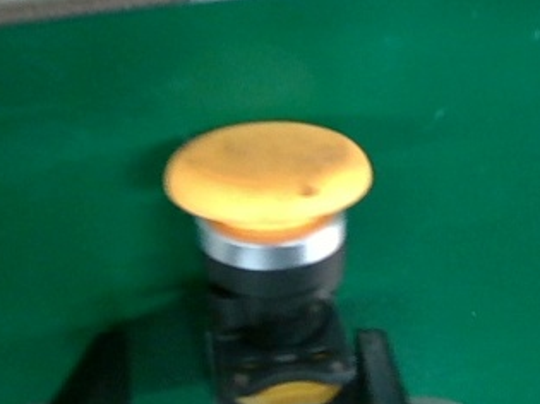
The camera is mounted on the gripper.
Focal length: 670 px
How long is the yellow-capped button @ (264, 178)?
about 1.6 inches
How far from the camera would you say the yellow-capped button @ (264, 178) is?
about 5.0 inches
